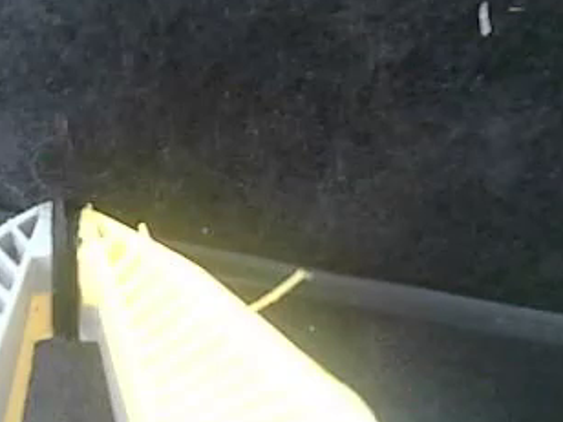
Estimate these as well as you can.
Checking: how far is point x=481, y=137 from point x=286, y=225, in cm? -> 2.7 cm.
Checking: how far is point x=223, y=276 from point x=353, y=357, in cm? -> 2.3 cm.
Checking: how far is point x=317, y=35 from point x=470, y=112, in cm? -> 2.2 cm.
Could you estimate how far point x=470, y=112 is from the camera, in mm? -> 109 mm.
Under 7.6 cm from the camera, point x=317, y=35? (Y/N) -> N.
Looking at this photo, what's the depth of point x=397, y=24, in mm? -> 103 mm.
